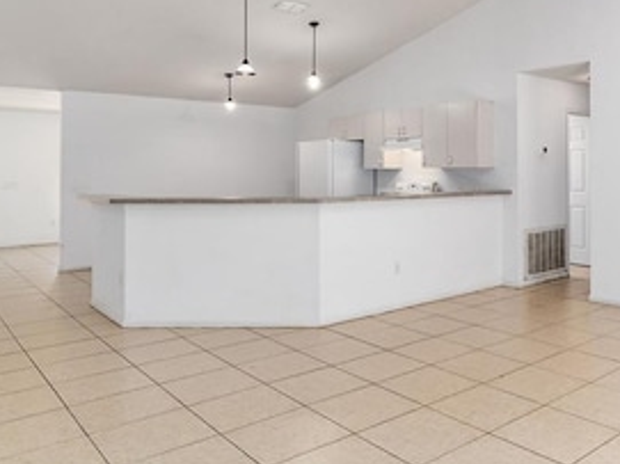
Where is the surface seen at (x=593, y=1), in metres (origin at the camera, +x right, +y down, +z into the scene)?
(2.63, -2.15, 5.05)

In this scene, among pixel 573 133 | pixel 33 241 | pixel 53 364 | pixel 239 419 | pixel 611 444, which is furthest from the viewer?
pixel 33 241

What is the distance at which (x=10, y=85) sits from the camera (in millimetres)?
8203

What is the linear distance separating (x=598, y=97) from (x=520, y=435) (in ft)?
11.5

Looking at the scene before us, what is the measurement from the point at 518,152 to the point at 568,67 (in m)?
1.03

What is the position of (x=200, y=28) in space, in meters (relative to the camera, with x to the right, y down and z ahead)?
(-1.05, -2.13, 6.56)

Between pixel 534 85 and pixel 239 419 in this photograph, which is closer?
pixel 239 419

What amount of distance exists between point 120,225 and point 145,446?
2.74 m

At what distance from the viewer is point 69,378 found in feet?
13.9

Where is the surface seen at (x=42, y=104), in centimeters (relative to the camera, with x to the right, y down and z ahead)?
(-381, -200, 1023)

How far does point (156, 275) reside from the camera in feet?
17.6

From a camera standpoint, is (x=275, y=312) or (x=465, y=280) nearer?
(x=275, y=312)

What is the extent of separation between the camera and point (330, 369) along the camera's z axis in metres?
4.01

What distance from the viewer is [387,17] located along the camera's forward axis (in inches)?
251

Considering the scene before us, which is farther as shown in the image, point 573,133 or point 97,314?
point 573,133

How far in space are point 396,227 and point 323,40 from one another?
2.65 metres

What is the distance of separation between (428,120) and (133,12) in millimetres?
3122

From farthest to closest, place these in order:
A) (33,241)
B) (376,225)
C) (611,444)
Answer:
(33,241) → (376,225) → (611,444)

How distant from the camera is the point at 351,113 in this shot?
8.37 meters

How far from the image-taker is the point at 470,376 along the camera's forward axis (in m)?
3.68

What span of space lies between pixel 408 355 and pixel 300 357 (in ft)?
2.33

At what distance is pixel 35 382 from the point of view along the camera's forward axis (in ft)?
13.7

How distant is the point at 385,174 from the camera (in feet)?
26.8
